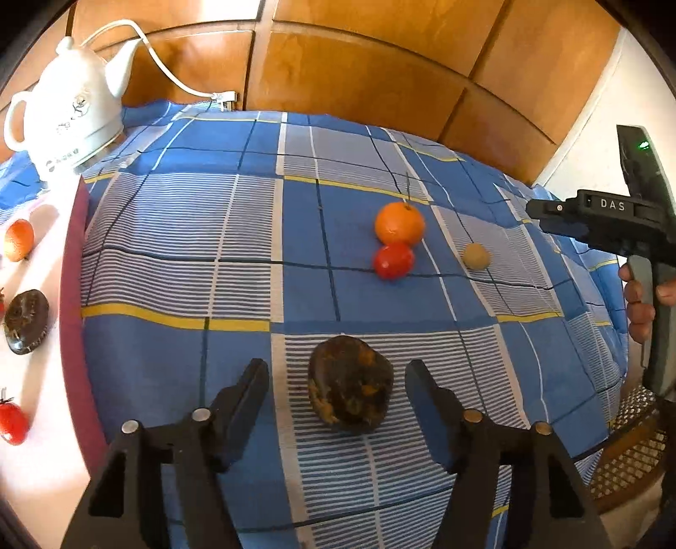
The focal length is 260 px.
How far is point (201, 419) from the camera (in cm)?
6.7
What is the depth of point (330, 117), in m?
0.360
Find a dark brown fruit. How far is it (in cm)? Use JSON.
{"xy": [350, 380], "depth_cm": 10.4}
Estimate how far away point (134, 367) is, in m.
0.104
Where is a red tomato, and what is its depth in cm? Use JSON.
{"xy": [393, 260], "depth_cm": 18.0}
